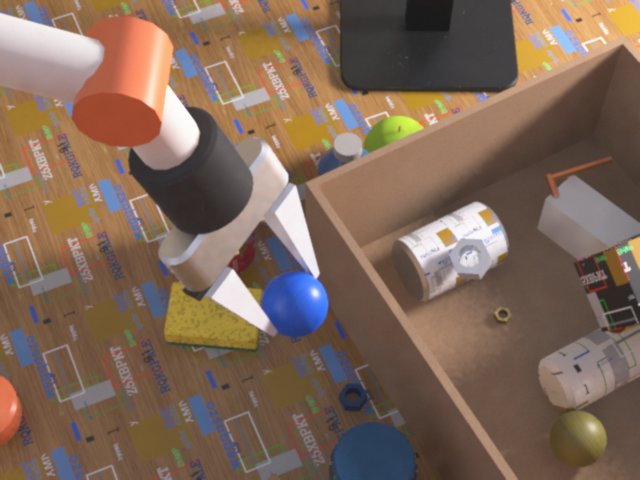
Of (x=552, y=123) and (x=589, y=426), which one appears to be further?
(x=552, y=123)

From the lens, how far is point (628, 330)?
52.00 inches

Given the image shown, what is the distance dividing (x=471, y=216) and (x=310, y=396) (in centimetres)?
26.0

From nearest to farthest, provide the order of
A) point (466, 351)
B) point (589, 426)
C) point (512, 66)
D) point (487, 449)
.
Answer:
point (487, 449) < point (589, 426) < point (466, 351) < point (512, 66)

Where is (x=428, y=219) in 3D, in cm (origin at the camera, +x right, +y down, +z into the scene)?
(12.5, -2.4, 146.5)

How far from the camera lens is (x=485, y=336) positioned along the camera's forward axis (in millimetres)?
1386

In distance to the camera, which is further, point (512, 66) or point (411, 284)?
point (512, 66)

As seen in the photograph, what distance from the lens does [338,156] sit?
1.349 metres

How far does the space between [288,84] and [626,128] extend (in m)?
0.410

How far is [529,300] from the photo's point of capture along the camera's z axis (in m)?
1.410

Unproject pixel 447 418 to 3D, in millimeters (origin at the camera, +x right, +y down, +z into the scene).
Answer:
(120, 168, 1201)

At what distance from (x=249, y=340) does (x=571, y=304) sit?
35.8 centimetres

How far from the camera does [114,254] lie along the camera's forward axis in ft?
4.723

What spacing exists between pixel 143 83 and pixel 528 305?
2.289ft

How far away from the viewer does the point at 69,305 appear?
1.404m

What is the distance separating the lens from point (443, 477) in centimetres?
129.7

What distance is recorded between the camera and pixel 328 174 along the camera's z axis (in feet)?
4.244

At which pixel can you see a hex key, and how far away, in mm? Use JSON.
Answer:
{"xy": [572, 173], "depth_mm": 1413}
